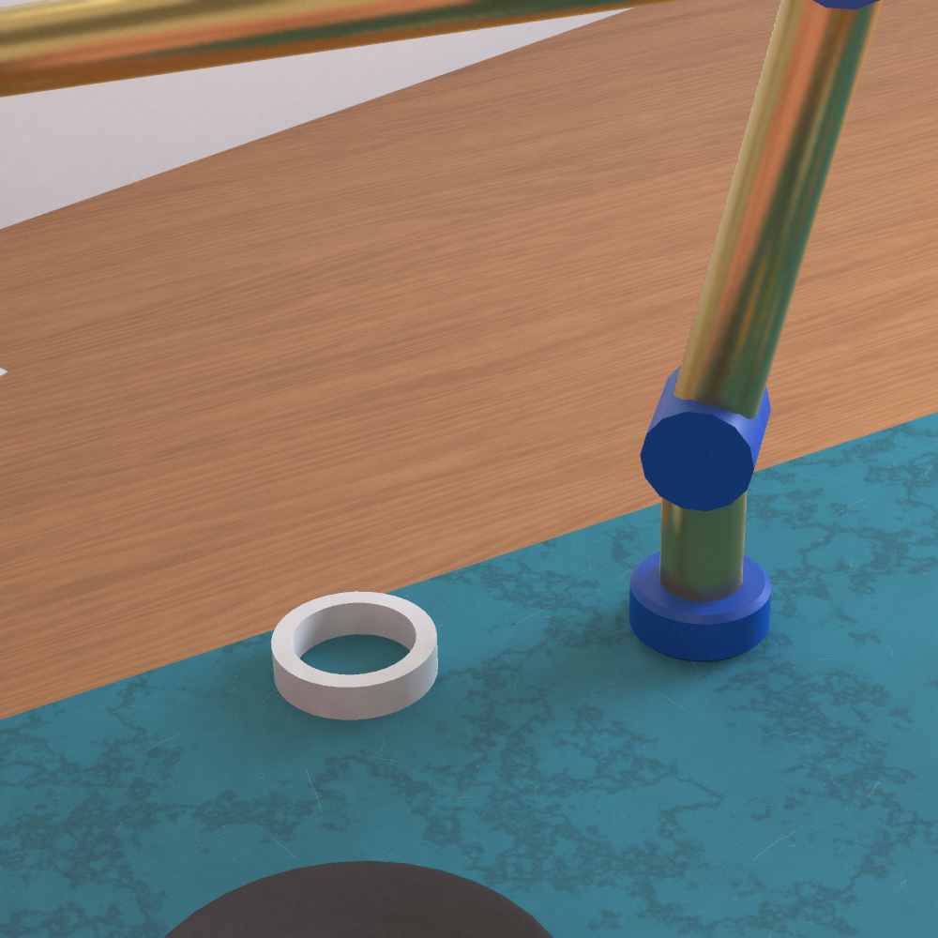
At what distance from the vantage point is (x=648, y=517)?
142.6 cm

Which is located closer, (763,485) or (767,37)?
(763,485)

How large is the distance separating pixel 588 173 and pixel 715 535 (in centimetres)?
233.9

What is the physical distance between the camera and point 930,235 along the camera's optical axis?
3279mm

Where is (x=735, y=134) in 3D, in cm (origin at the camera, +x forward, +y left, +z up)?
(366.6, -47.0, 58.9)

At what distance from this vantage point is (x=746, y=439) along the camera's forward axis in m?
1.20

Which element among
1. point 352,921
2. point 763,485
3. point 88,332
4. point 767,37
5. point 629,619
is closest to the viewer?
point 352,921

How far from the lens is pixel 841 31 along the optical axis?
42.43 inches

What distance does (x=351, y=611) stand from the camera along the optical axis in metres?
1.30

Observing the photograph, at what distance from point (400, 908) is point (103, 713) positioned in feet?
0.86

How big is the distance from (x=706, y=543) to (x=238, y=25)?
409 mm

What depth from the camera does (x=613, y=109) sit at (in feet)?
12.42

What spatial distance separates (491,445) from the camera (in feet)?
8.99

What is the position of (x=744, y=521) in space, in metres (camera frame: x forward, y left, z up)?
(1.266, -0.167, -0.032)

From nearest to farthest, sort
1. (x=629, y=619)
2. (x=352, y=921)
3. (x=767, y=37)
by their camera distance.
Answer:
(x=352, y=921)
(x=629, y=619)
(x=767, y=37)

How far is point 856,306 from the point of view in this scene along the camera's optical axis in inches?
120.88

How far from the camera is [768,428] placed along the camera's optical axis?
2.76 m

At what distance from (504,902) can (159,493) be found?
1.65m

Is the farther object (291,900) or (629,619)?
(629,619)

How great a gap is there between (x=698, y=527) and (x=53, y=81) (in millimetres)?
463

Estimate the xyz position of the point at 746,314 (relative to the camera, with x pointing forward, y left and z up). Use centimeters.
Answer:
(117.0, -15.6, 8.7)

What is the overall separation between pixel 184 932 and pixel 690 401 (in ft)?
1.36
